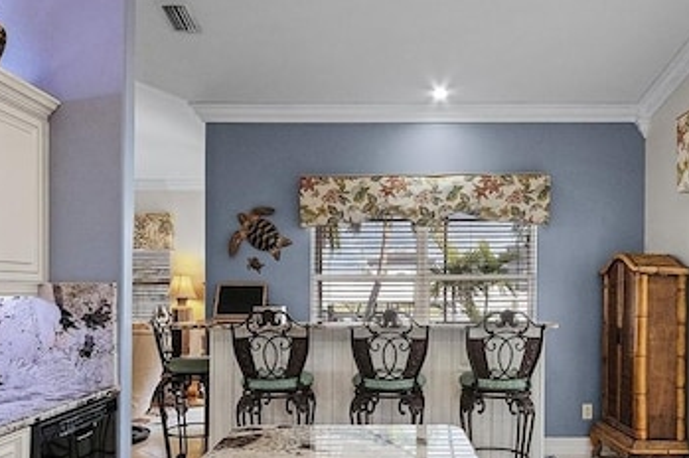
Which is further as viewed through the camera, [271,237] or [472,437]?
[271,237]

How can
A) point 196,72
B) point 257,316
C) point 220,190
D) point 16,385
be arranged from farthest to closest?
1. point 220,190
2. point 196,72
3. point 257,316
4. point 16,385

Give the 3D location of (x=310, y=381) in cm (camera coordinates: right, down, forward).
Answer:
(-19, 96, 386)

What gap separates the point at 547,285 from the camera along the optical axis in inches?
198

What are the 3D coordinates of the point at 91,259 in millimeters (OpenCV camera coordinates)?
(-965, 130, 2606)

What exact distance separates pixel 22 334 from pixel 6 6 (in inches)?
50.6

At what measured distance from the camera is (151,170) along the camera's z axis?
8.76m

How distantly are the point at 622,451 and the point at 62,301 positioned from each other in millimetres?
3470

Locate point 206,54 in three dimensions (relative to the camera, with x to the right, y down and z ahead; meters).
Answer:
(-0.88, -1.14, 4.38)

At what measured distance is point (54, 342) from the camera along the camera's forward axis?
8.43 ft

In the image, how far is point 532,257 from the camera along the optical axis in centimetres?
510

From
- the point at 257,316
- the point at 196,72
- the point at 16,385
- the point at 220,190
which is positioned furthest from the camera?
the point at 220,190

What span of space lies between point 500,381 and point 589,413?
1.82 meters

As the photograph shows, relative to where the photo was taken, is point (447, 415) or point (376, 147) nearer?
point (447, 415)

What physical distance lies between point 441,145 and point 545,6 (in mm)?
2010

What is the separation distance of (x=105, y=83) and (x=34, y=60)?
0.29 metres

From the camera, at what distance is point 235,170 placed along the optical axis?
561cm

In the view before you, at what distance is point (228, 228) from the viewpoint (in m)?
5.57

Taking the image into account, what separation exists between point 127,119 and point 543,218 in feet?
11.3

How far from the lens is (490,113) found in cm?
517

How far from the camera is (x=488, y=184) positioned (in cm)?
510

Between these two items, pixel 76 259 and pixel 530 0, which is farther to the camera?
pixel 530 0

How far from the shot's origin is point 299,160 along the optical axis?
552 cm
